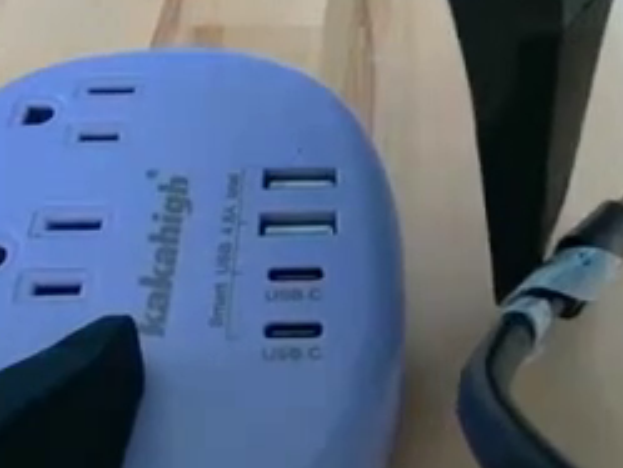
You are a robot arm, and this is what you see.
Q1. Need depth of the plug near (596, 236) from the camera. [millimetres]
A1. approx. 148 millimetres

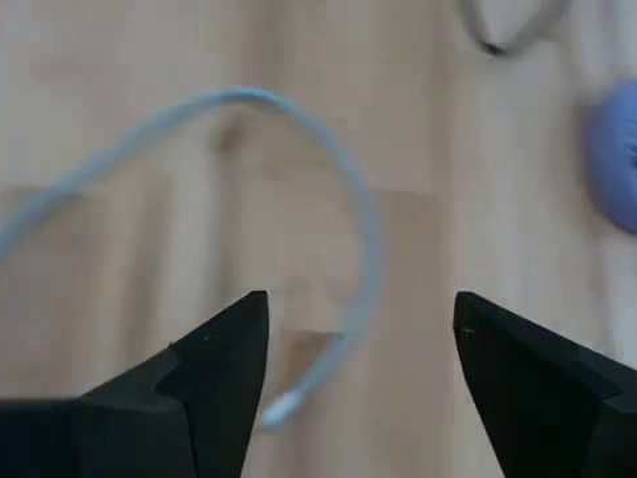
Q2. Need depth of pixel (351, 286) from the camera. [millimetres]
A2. approx. 233 millimetres

